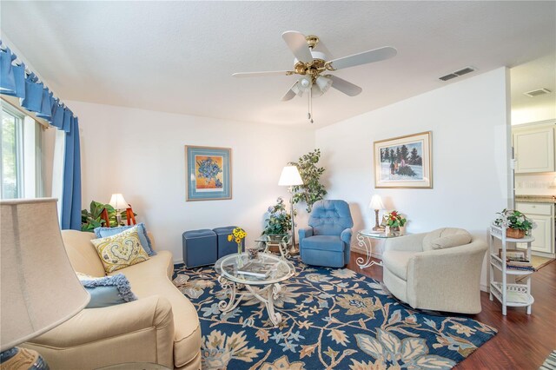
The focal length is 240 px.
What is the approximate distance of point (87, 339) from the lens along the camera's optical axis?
45.4 inches

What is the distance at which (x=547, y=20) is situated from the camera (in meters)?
1.87

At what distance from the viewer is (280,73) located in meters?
1.87

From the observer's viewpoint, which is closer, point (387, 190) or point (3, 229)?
point (3, 229)

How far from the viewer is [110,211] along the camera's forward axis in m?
3.27

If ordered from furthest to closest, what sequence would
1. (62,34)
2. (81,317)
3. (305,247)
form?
(305,247), (62,34), (81,317)

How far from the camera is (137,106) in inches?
145

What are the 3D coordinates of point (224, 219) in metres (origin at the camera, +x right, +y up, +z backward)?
(-1.00, -0.64, -4.47)

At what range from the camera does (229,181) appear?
4.52 metres

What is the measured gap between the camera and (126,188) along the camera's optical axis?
3713 mm

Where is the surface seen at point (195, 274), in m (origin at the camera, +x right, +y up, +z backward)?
(-1.21, -1.31, -3.53)

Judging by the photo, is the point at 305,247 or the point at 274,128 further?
the point at 274,128

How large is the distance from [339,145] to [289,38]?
3648mm

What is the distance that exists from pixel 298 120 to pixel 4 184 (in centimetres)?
400

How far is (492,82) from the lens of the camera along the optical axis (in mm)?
2713

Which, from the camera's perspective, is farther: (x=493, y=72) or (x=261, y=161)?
(x=261, y=161)

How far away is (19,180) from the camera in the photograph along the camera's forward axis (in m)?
2.46

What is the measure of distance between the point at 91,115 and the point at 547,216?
7.42 meters

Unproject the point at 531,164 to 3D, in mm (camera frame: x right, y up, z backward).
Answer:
(4557, 367, -4305)

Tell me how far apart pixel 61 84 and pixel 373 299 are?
442cm

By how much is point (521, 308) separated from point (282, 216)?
3.20 m

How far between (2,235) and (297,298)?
260 centimetres

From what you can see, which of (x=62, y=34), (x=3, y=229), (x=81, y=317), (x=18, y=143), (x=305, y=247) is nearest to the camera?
(x=3, y=229)
